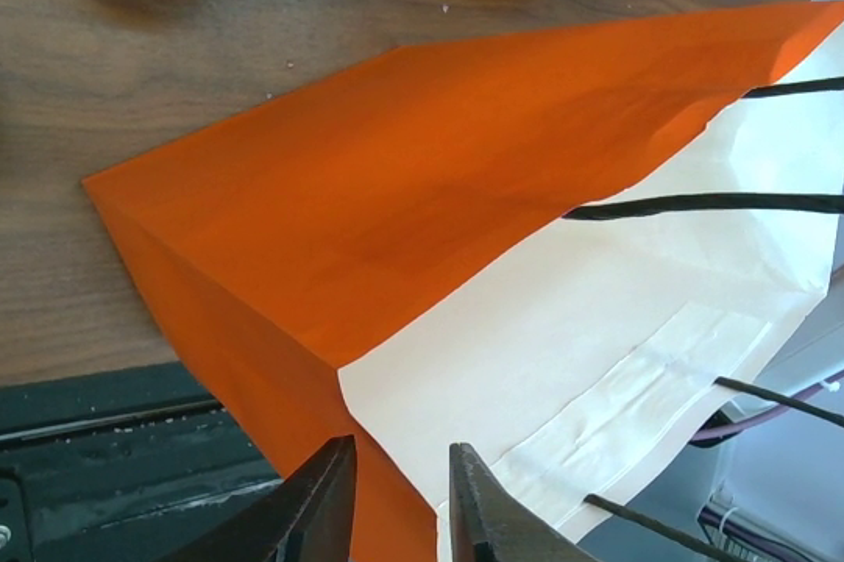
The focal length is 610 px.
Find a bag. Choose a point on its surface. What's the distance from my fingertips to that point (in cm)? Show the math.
Where the fingertips would meet: pixel (400, 450), depth ≈ 14.8 cm
Bag: pixel (356, 258), depth ≈ 15.8 cm
Ahead = object depth - fingertip depth = 15.8 - 14.8 = 1.0 cm
Right of the fingertips ≈ -1.2 cm
Down from the fingertips ≈ -4.8 cm
Straight-line distance = √(ahead² + right² + down²) = √(1.0² + (-1.2)² + (-4.8)²) = 5.0 cm
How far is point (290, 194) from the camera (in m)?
0.210
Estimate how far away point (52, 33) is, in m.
0.287
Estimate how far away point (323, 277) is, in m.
0.156
